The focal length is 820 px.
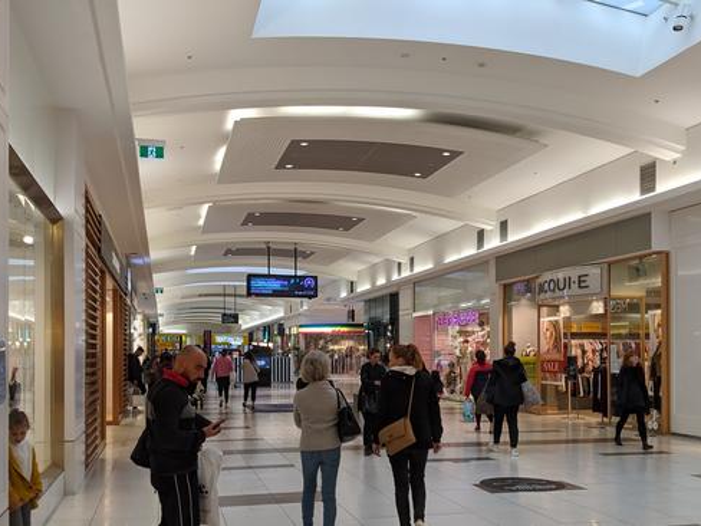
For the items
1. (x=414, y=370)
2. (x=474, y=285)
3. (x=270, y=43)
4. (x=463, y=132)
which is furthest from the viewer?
(x=474, y=285)

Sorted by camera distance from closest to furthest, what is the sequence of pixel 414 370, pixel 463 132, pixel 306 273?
pixel 414 370 < pixel 463 132 < pixel 306 273

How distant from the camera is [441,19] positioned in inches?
362

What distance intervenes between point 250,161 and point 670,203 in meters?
6.86

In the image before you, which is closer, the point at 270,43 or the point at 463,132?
the point at 270,43

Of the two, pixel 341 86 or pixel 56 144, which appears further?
pixel 341 86

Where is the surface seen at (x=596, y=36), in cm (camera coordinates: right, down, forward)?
(290, -266, 966)

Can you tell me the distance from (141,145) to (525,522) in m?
7.74

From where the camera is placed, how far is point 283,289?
2501 cm

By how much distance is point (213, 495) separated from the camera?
4.78 m

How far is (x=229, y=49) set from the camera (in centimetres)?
922

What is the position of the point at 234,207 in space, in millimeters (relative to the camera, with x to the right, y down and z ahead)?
(-2672, -1278, 19025)

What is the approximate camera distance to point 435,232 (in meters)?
22.3

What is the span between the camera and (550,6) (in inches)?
370

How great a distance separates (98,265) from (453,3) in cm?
595

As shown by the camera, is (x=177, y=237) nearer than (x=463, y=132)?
No

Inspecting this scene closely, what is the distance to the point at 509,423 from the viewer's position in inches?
416

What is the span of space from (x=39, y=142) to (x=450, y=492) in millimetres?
4916

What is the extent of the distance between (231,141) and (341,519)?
748 cm

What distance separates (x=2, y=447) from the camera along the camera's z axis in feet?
12.3

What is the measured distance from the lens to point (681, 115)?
1162cm

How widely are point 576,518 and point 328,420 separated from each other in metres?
2.57

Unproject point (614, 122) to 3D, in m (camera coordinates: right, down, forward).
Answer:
(3.65, -1.94, 11.37)
